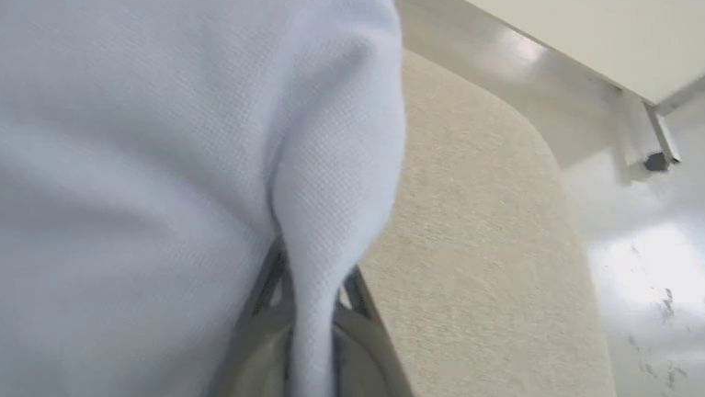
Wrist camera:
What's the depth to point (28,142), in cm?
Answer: ~9.2 cm
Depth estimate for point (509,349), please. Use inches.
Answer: ~11.3 in
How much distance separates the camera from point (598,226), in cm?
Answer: ~103.2 cm
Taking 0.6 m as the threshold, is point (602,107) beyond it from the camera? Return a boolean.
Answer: true
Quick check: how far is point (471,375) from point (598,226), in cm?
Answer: ~89.5 cm
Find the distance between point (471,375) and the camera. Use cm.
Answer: ~26.1 cm
